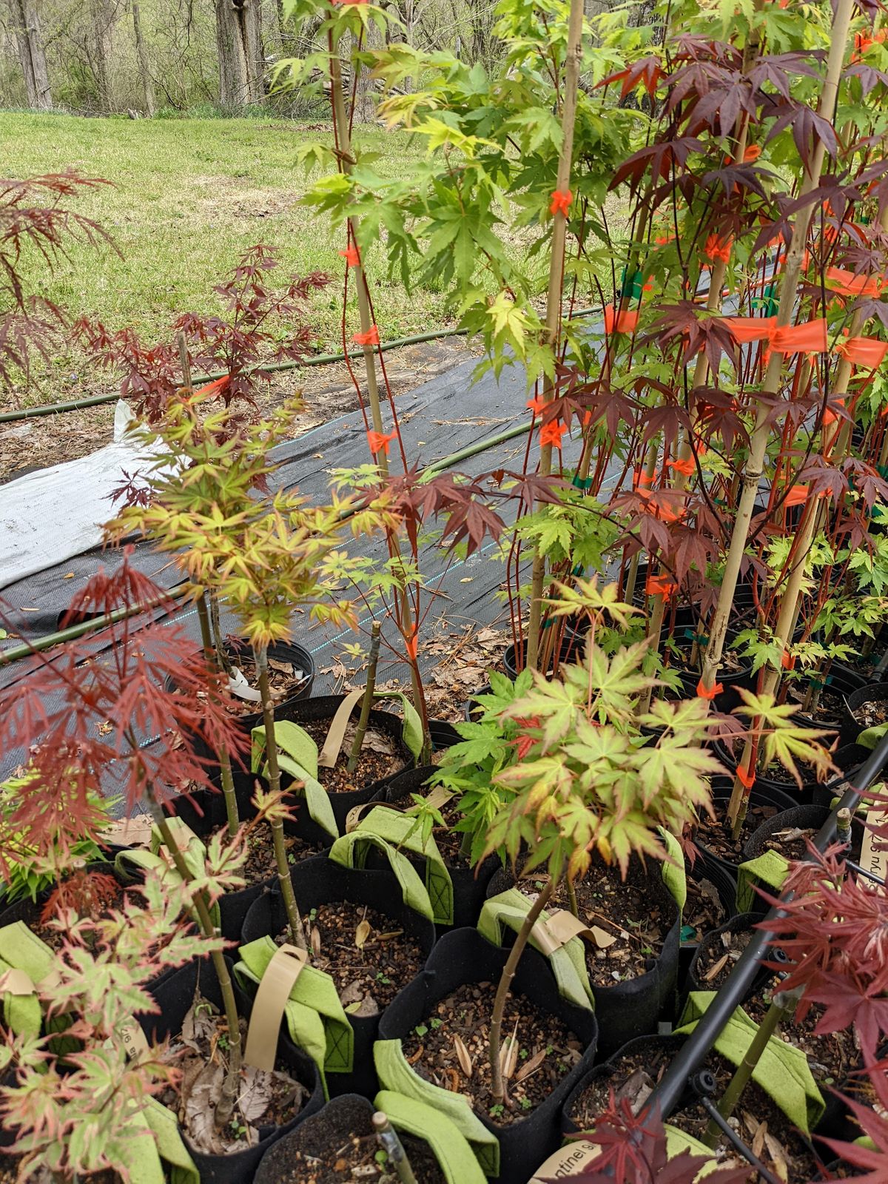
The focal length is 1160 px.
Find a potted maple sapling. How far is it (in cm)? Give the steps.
Location: (251, 574)
Opposite edges: (204, 390), (303, 944)
Apparent size = sqrt((303 - 204)**2 + (944 - 390)**2) = 563 px
Real size ~ 57.8 cm
Distance = focal length * real size / apparent size = 1160 * 57.8 / 563 = 119.1 cm
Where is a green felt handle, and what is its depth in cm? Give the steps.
Location: (307, 1009)
Opposite edges: (250, 941), (352, 1067)
Apparent size = sqrt((352 - 250)**2 + (1067 - 941)**2) = 162 px
Real size ~ 18.0 cm
Distance = focal length * real size / apparent size = 1160 * 18.0 / 162 = 128.9 cm
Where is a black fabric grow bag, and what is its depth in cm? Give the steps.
Location: (329, 891)
Opposite edges: (323, 855), (372, 1094)
Apparent size = sqrt((372 - 323)**2 + (1094 - 855)**2) = 244 px
Real size ~ 31.1 cm
Distance = focal length * real size / apparent size = 1160 * 31.1 / 244 = 147.9 cm
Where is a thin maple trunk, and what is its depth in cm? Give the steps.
Location: (376, 404)
Opposite edges: (328, 43), (429, 759)
Apparent size = sqrt((429 - 328)**2 + (759 - 43)**2) = 723 px
Real size ~ 93.4 cm
Distance = focal length * real size / apparent size = 1160 * 93.4 / 723 = 149.9 cm
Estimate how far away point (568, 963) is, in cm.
133.4
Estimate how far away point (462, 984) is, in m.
1.420
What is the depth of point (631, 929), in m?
1.462
